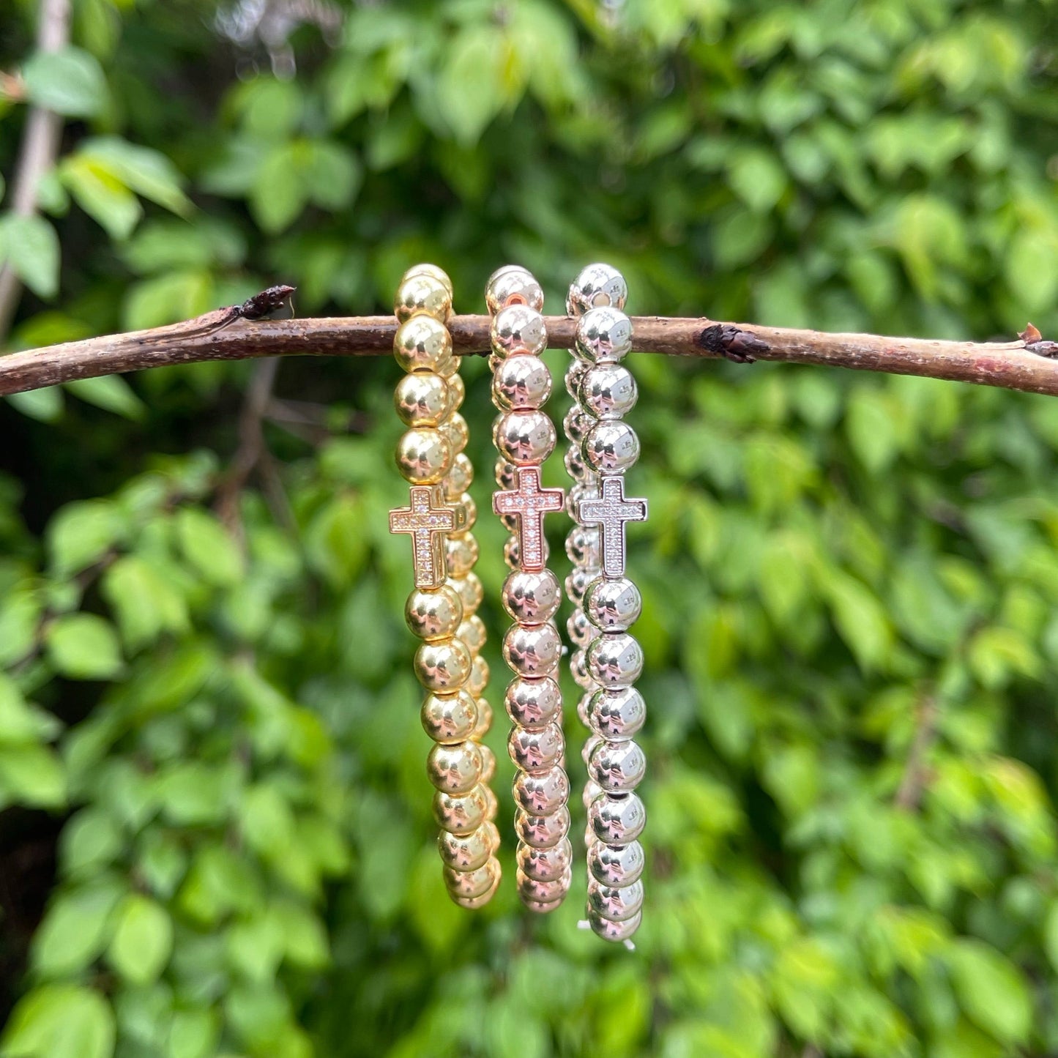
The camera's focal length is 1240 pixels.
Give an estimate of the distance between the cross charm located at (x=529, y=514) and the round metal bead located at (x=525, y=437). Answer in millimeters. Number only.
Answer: 8
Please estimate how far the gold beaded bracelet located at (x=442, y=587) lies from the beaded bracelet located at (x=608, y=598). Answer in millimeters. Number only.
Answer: 17
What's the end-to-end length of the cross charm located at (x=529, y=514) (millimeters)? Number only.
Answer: 11
